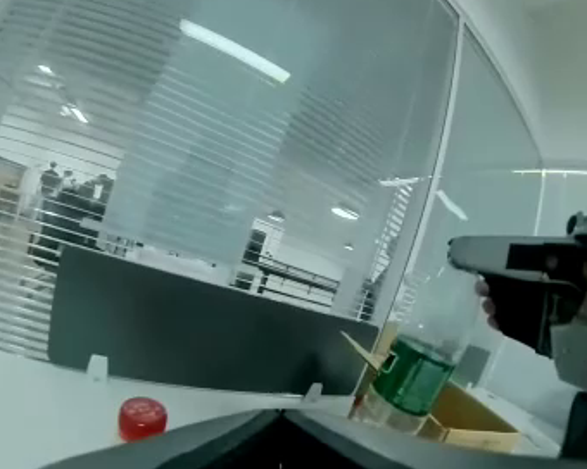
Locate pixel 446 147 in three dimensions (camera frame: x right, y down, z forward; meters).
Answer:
(0.535, -0.319, 0.853)

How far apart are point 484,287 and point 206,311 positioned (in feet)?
1.52

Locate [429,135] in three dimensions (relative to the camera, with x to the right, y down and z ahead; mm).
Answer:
(468, -355, 852)

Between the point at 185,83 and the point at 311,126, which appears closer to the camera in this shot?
the point at 185,83

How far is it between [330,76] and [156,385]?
85.8 centimetres

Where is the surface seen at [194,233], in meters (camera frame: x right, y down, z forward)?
(-0.215, -0.006, 0.543)

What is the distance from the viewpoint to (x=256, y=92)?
57.8 centimetres

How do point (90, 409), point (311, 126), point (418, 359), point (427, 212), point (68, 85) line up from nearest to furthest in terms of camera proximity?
point (418, 359) < point (90, 409) < point (68, 85) < point (311, 126) < point (427, 212)

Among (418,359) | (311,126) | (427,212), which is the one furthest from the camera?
(427,212)

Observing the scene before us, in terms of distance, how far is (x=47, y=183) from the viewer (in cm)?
38.8

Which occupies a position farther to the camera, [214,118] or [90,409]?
[214,118]

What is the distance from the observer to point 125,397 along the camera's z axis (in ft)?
1.21

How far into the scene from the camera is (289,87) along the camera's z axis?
0.61m

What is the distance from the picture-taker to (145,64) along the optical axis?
459 millimetres

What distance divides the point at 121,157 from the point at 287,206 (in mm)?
382

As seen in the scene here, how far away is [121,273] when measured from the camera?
1.346 feet

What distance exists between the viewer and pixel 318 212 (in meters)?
0.68

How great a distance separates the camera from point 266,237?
0.62 metres

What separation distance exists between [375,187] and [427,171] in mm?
254

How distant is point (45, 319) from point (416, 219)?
3.350 ft

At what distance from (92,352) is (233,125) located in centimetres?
56.1

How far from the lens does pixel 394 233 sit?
2.651 feet

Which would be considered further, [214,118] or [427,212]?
[427,212]
